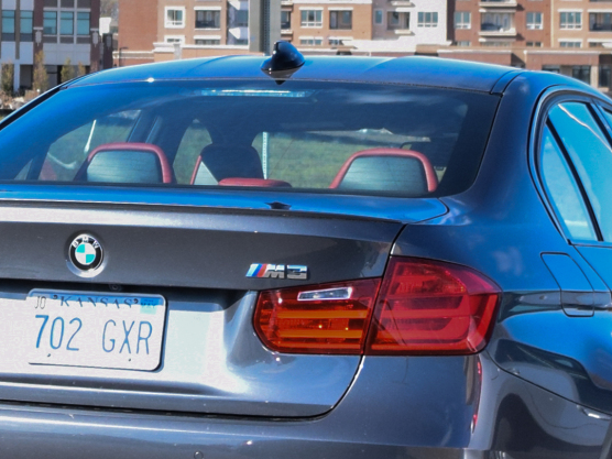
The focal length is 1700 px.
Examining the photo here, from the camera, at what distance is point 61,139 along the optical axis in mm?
4819

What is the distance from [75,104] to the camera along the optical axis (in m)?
5.04

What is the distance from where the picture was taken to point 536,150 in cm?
454

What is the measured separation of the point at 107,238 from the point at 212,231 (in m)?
0.25

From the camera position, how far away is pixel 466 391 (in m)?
3.70

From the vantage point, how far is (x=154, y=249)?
3780 millimetres

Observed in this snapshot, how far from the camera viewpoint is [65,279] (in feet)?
12.6

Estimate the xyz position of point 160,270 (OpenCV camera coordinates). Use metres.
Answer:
(-0.32, 0.09, 3.76)

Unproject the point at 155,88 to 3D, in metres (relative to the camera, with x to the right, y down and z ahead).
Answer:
(-0.44, -0.41, 5.01)

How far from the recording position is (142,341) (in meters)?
3.79

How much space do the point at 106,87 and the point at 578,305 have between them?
1.67 m

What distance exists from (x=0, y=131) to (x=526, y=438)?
194cm

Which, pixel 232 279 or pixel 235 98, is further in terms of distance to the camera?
pixel 235 98

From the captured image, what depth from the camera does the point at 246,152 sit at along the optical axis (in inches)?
186

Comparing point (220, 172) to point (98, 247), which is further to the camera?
point (220, 172)

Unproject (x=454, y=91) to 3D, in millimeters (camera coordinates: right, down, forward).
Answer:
(414, -384, 4771)

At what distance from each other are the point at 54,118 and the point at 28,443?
141cm

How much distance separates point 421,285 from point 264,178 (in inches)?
38.7

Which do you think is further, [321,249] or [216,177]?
[216,177]

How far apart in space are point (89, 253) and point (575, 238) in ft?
4.45

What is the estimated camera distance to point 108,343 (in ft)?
12.5
